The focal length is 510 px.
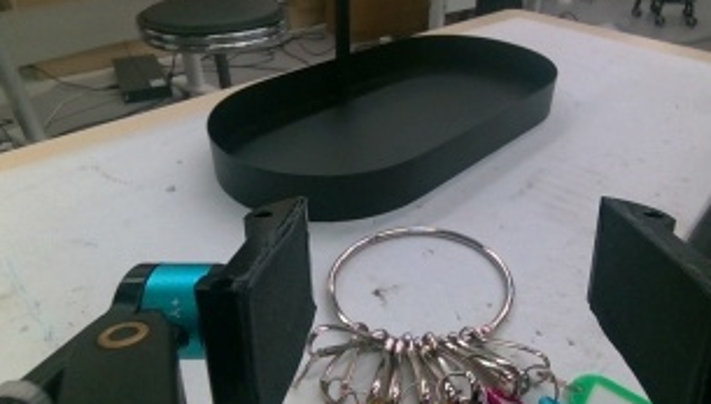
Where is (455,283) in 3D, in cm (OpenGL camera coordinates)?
(4.9, -4.0, -24.1)

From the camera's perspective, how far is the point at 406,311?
8.93 inches

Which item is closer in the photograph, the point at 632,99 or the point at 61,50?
the point at 632,99

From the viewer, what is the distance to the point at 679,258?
0.075 m

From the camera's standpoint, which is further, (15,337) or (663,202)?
(663,202)

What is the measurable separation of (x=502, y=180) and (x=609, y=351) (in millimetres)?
140

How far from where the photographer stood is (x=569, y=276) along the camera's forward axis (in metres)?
0.241

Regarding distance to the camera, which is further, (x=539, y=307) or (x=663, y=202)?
(x=663, y=202)

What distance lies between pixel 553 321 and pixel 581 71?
35.2cm

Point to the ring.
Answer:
(425, 281)

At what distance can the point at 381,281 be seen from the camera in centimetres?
24.4

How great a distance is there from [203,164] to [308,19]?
2.700 metres

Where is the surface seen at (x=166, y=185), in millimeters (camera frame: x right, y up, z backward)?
(-115, 9, -325)

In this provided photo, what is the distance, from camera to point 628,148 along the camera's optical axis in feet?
1.150

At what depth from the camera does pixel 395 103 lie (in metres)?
0.425

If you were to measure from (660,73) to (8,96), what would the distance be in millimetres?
1699

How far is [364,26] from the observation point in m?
2.648

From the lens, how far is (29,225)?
297 millimetres
